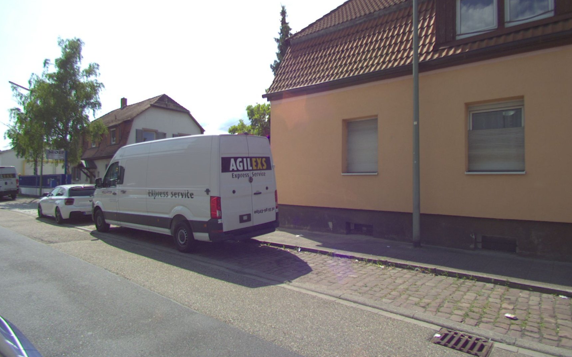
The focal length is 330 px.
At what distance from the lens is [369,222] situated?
28.0ft

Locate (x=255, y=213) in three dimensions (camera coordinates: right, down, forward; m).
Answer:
(-0.66, 0.74, 7.32)

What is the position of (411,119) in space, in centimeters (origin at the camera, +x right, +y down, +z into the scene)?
(291, -135, 781)

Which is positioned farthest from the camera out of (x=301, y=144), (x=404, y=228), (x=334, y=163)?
(x=301, y=144)

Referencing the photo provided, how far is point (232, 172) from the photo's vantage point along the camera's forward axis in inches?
268

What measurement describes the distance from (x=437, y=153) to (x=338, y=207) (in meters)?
2.81

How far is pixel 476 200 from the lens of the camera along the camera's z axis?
6945 mm

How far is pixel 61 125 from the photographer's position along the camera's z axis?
25.1m

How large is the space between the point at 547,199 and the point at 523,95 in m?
1.95

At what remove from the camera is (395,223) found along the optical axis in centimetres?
805

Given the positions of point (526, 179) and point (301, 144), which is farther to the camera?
point (301, 144)

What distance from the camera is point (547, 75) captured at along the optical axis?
245 inches

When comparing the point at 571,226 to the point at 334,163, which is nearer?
the point at 571,226

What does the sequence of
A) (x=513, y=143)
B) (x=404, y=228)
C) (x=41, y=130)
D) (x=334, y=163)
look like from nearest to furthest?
1. (x=513, y=143)
2. (x=404, y=228)
3. (x=334, y=163)
4. (x=41, y=130)

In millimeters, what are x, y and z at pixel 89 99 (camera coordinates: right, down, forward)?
(-15600, -6158, 26004)

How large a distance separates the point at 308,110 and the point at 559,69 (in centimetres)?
559

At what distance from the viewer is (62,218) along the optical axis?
11.8m

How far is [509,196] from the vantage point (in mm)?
6608

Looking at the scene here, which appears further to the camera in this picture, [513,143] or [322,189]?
[322,189]

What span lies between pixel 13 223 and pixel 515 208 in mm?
15929

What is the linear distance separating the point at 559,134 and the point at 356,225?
4690 millimetres

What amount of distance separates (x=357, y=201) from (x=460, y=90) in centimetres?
339

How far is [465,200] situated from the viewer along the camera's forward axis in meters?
7.09
